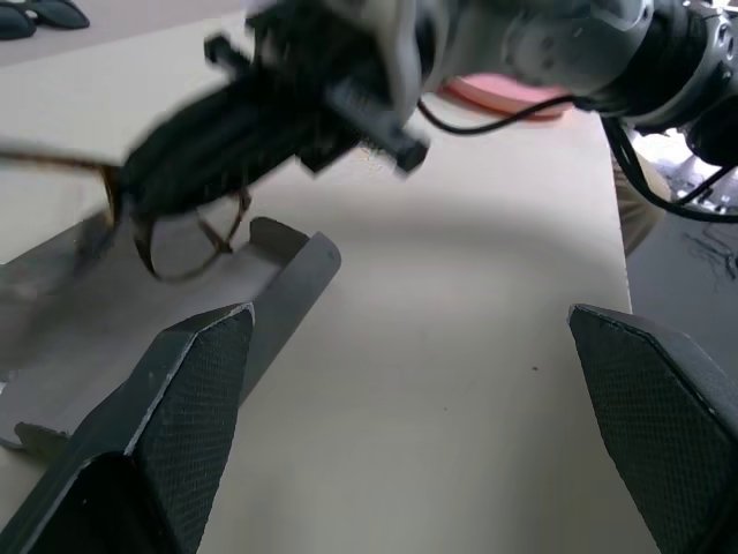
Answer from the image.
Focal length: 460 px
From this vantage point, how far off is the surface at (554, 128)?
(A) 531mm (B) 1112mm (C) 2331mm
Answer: A
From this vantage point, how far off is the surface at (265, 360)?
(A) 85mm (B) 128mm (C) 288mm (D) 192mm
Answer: D
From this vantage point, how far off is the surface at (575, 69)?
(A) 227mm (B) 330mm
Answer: A
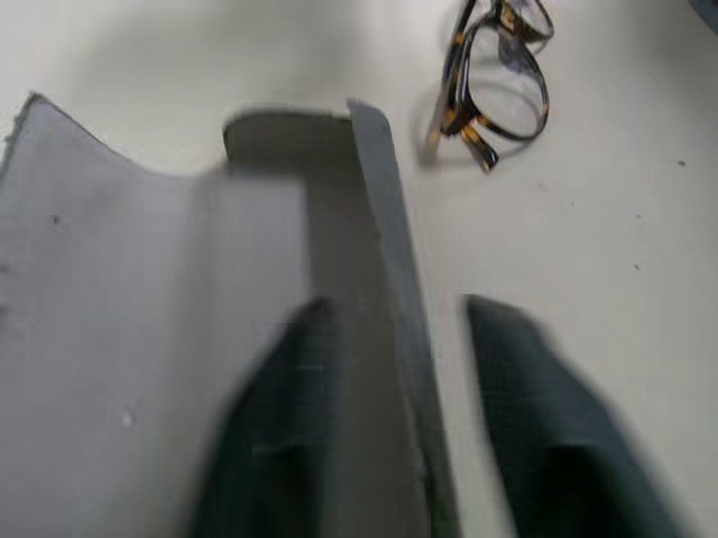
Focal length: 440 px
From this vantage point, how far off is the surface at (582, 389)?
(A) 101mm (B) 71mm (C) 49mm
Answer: B
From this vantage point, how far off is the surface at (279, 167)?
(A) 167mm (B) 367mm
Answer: A
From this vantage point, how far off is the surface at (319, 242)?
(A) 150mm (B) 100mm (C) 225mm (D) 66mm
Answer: A
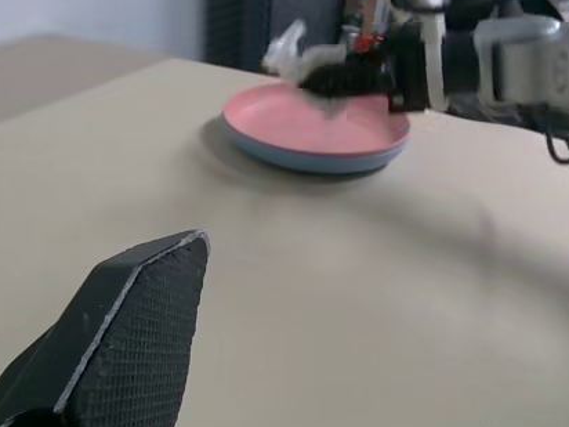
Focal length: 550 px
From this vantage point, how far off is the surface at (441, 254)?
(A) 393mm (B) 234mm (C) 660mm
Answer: A
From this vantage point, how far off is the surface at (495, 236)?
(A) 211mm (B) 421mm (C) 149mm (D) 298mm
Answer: B
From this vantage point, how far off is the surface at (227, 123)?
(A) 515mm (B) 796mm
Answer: A
